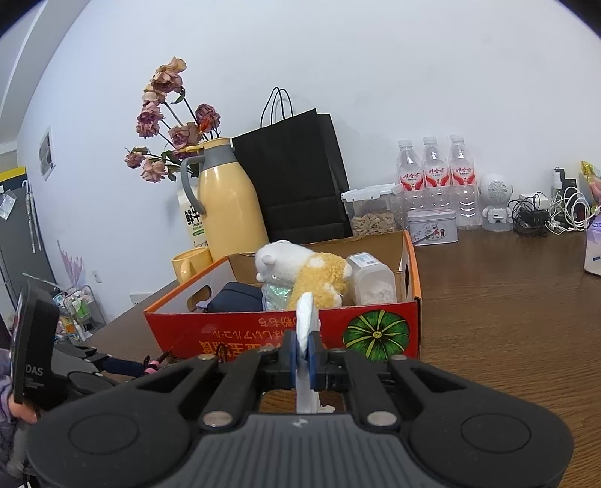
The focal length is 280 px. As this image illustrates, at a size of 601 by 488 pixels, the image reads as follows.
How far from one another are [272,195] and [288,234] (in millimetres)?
105

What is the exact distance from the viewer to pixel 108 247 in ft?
4.152

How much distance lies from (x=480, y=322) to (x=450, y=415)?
10.61 inches

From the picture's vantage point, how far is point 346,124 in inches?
24.72

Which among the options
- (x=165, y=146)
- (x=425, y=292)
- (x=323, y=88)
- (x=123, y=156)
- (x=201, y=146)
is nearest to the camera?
(x=425, y=292)

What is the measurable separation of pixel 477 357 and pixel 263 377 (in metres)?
0.227

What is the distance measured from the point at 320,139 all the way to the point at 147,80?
0.837 metres

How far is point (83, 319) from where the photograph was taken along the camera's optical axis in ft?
4.690

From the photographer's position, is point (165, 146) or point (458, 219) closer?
point (458, 219)

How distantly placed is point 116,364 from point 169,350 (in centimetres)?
8.3

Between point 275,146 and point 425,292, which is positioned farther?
point 275,146

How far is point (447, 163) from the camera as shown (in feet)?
1.800

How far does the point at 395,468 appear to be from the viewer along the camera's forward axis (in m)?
0.040

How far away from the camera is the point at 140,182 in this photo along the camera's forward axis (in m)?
0.986

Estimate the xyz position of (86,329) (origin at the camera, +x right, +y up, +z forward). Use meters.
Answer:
(-1.492, -0.402, 1.496)

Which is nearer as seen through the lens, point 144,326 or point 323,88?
point 144,326

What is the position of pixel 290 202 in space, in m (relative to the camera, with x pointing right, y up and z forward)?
(-0.025, 0.164, 0.654)

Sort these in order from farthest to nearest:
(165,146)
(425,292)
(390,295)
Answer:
(165,146) → (425,292) → (390,295)

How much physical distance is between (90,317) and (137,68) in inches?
61.64

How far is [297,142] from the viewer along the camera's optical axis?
588 mm

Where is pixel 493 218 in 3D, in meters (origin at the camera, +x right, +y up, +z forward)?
(0.447, 0.122, 0.532)

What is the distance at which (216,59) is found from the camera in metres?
0.664

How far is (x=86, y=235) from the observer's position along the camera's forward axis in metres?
1.343
